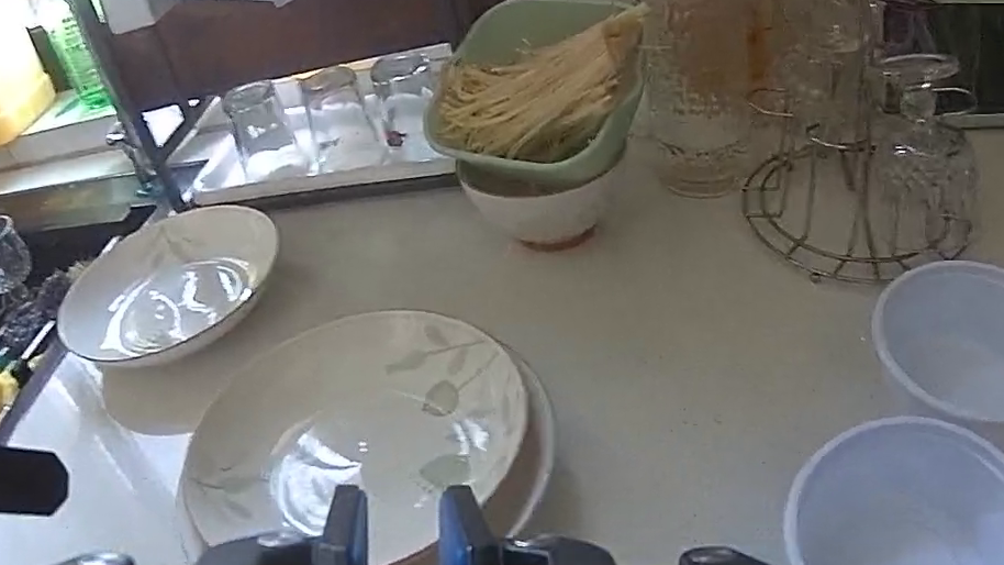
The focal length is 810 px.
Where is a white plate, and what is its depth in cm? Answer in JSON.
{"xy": [176, 281], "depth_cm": 64.9}
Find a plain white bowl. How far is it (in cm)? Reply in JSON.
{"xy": [915, 520], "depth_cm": 31.3}
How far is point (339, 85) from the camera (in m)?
0.672
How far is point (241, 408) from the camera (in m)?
0.469
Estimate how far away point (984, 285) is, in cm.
36.4
